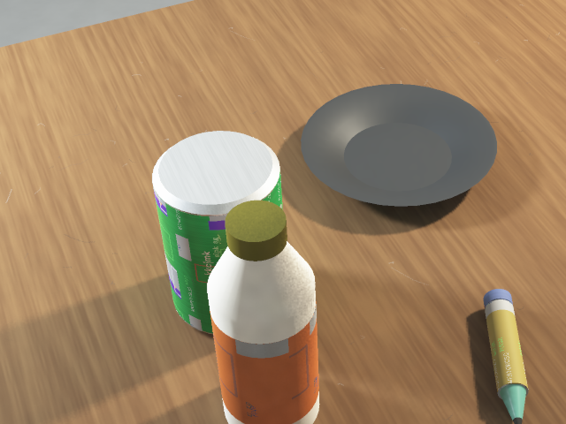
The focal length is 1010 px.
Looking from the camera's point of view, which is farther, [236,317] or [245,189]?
[245,189]

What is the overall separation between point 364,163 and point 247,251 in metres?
0.273

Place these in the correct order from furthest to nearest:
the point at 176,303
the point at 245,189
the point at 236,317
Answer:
the point at 176,303 → the point at 245,189 → the point at 236,317

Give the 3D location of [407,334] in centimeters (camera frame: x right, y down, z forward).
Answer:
(7.7, 7.6, 62.7)

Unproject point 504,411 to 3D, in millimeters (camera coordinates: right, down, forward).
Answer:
(127, 114, 581)

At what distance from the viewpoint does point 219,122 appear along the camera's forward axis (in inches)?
31.26

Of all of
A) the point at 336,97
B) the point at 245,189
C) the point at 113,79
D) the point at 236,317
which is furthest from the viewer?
the point at 113,79

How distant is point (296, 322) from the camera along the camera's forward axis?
51.1 cm

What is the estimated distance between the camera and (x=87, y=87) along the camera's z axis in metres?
0.838

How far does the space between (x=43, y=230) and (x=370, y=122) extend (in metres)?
0.258

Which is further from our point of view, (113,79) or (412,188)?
(113,79)

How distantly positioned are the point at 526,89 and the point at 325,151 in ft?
0.601

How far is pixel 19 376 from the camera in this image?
616mm

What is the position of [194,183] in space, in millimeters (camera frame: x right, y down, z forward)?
(-50, -16, 572)

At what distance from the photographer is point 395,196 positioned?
0.703 meters

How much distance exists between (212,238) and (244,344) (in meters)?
0.079

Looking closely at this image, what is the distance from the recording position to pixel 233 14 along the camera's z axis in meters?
0.910

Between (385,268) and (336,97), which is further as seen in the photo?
(336,97)

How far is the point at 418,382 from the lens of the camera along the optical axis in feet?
1.966

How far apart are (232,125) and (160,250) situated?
0.469ft

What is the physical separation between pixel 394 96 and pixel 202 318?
0.863ft

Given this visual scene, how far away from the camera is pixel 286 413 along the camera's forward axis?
0.555 metres

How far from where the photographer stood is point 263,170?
0.578 meters
